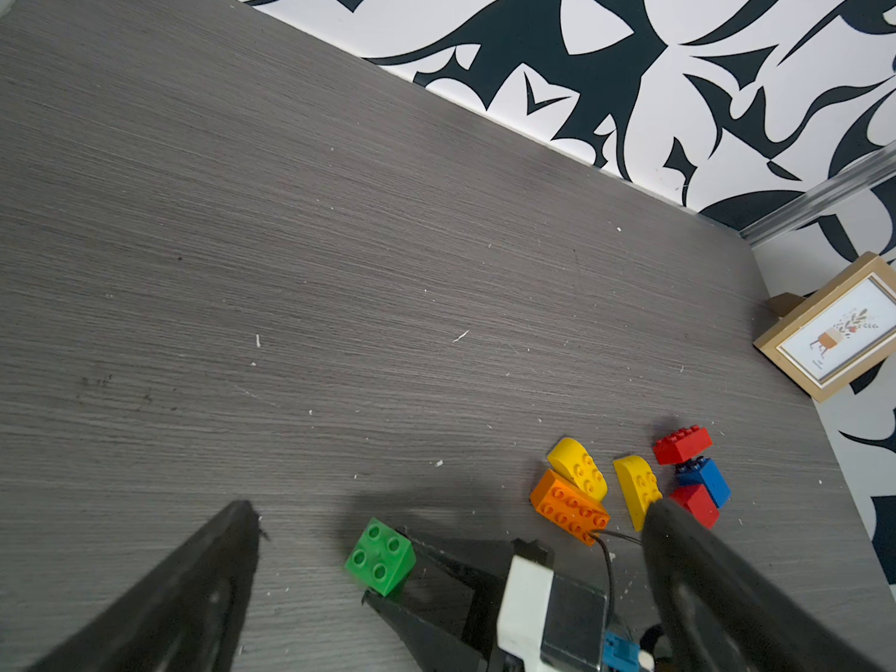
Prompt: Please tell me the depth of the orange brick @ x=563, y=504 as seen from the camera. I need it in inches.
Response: ~13.9 inches

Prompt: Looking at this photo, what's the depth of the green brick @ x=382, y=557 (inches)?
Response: ~10.1 inches

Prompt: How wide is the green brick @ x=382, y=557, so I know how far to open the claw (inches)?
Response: ~1.4 inches

